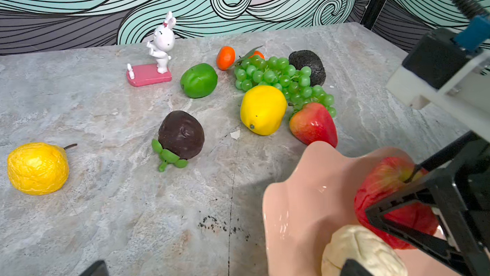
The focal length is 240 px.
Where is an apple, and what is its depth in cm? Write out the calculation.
Location: (313, 127)
Opposite edges: (289, 121), (334, 126)
Span in pixels = sqrt((334 - 289)^2 + (126 - 121)^2) = 45 px
Real span ≈ 6.4 cm
Depth = focal length * real span / span in pixels = 240 * 6.4 / 45 = 34.1 cm
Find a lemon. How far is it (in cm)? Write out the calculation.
Location: (263, 105)
Opposite edges: (253, 131), (271, 86)
Span in pixels = sqrt((271 - 253)^2 + (131 - 86)^2) = 48 px
Real span ≈ 7.1 cm
Depth = focal length * real span / span in pixels = 240 * 7.1 / 48 = 35.5 cm
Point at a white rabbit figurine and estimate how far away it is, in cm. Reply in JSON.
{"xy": [162, 44], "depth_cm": 39.9}
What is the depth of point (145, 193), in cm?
28.6
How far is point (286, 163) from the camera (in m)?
0.339
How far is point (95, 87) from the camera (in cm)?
41.0
